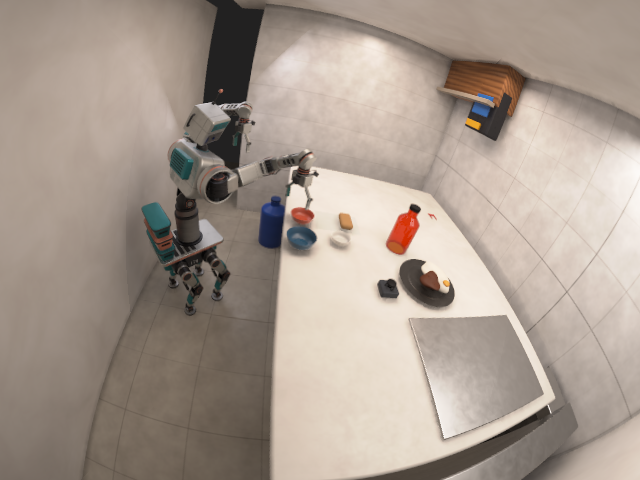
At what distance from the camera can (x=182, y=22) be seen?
1213 millimetres

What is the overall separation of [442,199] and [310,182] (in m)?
1.809

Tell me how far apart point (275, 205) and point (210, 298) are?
1026 mm

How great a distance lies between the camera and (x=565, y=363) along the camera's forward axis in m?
0.804

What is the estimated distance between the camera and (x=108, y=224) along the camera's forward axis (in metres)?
1.157

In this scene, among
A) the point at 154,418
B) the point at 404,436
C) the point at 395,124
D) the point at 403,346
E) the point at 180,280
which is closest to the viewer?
the point at 404,436

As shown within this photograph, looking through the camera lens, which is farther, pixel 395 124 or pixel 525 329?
pixel 395 124

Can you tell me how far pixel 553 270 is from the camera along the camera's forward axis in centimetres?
106.3

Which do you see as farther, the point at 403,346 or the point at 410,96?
the point at 410,96

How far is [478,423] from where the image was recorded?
2.095 ft

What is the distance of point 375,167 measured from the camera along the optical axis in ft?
8.788

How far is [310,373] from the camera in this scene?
2.491 ft

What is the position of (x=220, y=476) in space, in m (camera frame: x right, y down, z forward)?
(-0.562, 1.335, 0.856)

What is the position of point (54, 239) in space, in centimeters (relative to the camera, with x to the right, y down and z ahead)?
(-125.8, -0.2, 68.3)

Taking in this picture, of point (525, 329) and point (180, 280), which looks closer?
point (525, 329)

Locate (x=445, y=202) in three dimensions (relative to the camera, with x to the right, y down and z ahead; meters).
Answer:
(1.321, -0.395, 2.357)

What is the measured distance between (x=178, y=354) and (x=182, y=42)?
2.451 meters

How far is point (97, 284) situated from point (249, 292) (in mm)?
1222

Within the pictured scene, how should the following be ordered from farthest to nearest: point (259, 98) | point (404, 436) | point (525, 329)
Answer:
point (259, 98) → point (525, 329) → point (404, 436)

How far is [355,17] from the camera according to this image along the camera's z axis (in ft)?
5.193

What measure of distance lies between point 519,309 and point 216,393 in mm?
2116

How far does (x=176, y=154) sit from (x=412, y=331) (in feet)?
5.030

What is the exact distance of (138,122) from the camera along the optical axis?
4.077 ft
